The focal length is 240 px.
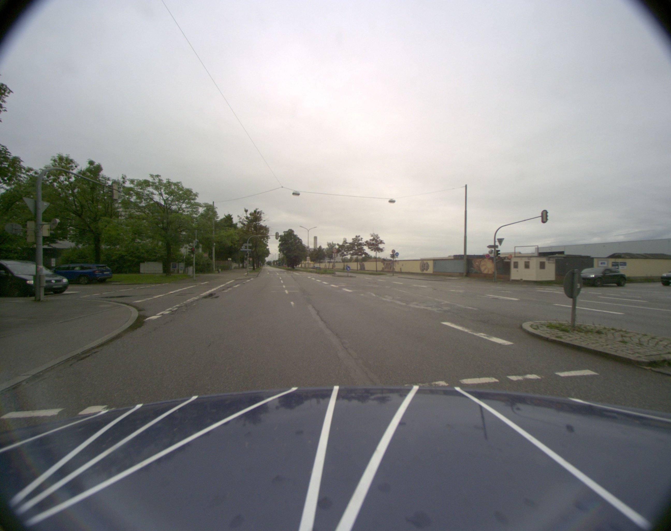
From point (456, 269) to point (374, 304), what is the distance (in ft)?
85.0

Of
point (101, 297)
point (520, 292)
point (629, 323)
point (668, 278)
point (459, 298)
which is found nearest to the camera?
point (629, 323)

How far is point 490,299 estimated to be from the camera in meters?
10.6

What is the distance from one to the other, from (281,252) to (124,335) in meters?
59.8

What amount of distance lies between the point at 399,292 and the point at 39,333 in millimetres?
13096

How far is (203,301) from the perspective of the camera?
35.6 feet

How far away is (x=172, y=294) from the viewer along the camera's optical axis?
44.3 ft

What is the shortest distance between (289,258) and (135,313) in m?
55.3

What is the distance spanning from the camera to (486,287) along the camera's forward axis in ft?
58.3

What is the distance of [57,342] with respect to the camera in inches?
195

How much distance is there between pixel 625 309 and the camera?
8728 millimetres

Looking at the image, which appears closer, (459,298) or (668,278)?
(459,298)

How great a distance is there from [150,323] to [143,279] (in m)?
20.3

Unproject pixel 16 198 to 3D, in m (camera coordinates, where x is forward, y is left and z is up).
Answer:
(20.89, 28.43, 6.18)

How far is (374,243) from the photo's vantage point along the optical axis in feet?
128

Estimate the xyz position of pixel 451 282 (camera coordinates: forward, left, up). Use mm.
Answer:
(23832, -11568, -1411)

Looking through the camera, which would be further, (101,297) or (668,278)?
(668,278)

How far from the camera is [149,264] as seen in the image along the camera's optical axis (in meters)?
32.7

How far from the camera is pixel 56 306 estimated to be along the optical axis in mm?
9058

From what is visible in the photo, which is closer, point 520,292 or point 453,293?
point 453,293

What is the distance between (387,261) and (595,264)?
29.0 meters

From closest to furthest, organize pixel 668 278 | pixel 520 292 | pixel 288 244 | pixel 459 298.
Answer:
pixel 459 298 < pixel 520 292 < pixel 668 278 < pixel 288 244

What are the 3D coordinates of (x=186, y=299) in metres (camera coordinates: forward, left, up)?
(11.42, 7.28, -1.52)
